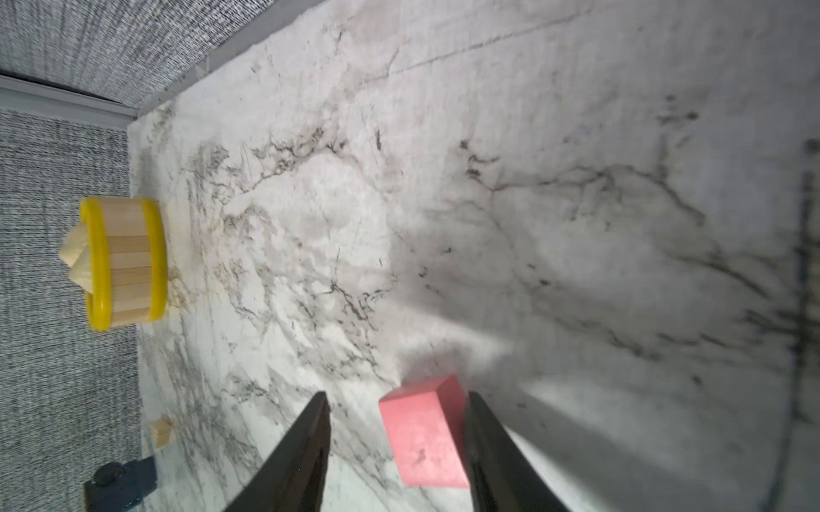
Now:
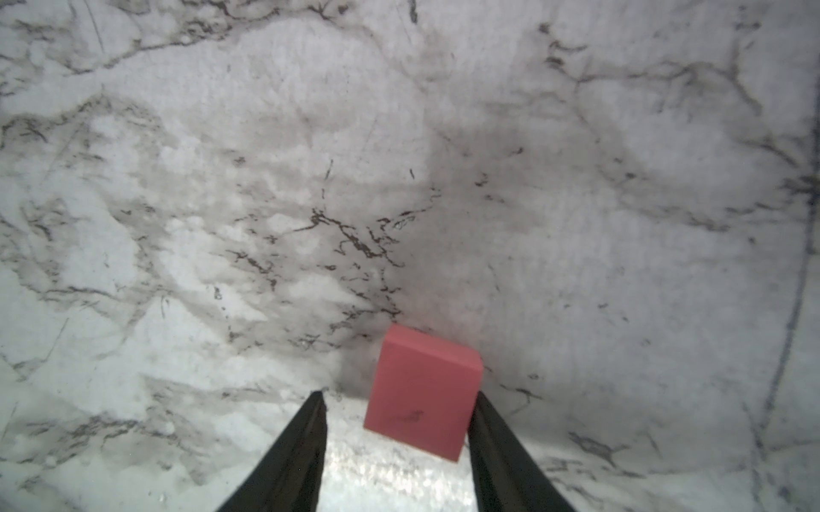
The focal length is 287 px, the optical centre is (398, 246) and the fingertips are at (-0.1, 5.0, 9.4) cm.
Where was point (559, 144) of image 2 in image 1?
[479, 246]
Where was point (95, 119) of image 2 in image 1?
[249, 217]
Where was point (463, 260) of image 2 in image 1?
[413, 334]
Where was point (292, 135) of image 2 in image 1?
[321, 230]
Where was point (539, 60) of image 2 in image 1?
[461, 172]
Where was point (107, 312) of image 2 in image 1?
[255, 324]
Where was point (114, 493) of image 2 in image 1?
[259, 428]
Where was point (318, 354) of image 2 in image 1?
[336, 379]
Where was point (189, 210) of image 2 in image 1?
[282, 272]
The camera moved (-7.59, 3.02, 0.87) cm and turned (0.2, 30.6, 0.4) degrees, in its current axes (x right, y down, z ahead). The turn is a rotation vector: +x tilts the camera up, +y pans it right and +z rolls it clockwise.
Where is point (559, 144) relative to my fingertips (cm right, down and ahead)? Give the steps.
In image 1: (479, 246)
Lens distortion: small
Without the rotation = (479, 246) rotated by (-0.2, -30.6, -0.4) degrees = (322, 247)
Disparity in x = 322 - 559 = -237 px
Pixels from centre = 322 - 398 = -76 px
Depth = (focal length · move right - pixels from centre · move ahead) / disparity = (287 · (-7.59) - (-76) · 0.87) / (-237) = (-2178.33 - (-66.12)) / (-237) = -2112.21 / (-237) = 8.9 cm
Right of the camera ≈ 5.0 cm
Down from the camera ≈ -3.0 cm
Offset = (right, down, depth) - fingertips = (5.0, -3.0, 8.9) - (-0.1, 5.0, 9.4) = (5.1, -8.0, -0.5) cm
Would closing now pinch that exact spot? no
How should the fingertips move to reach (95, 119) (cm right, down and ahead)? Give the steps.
In image 1: (249, 217)
Lens distortion: small
Without the rotation = (249, 217) rotated by (-0.2, -30.6, -0.4) degrees = (-62, 201)
Disparity in x = -62 - 95 = -157 px
Pixels from centre = -62 - 398 = -460 px
Depth = (focal length · move right - pixels from centre · move ahead) / disparity = (287 · (-7.59) - (-460) · 0.87) / (-157) = (-2178.33 - (-400.2)) / (-157) = -1778.13 / (-157) = 11.3 cm
Right of the camera ≈ -12.0 cm
Down from the camera ≈ -4.7 cm
Offset = (right, down, depth) - fingertips = (-12.0, -4.7, 11.3) - (-0.1, 5.0, 9.4) = (-11.9, -9.7, 1.9) cm
Would closing now pinch that exact spot? no
